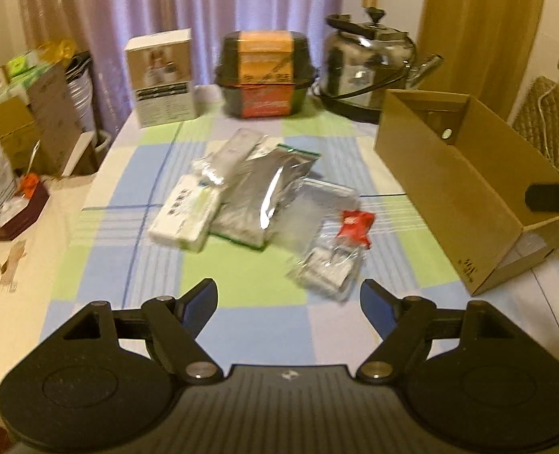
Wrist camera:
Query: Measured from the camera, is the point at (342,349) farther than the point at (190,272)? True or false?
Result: false
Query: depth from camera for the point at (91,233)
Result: 38.3 cm
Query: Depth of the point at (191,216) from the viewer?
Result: 38.0 cm
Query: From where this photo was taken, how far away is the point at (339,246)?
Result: 37.1 cm
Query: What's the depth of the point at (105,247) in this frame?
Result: 36.9 cm
